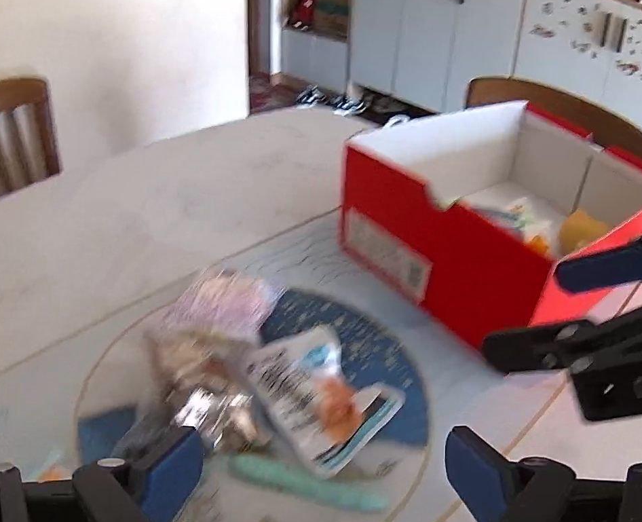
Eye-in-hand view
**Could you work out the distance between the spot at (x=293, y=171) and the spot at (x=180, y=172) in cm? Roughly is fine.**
Close to 14 cm.

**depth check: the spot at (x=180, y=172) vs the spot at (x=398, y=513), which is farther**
I'd go with the spot at (x=180, y=172).

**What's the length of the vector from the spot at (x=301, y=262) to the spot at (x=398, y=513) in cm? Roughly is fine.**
25 cm

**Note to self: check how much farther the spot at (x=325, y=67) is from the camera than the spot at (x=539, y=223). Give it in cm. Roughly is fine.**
Just about 245 cm.

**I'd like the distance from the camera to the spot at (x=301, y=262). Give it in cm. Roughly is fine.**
The spot at (x=301, y=262) sits about 46 cm away.

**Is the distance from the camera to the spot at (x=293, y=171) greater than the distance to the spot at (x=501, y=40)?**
no

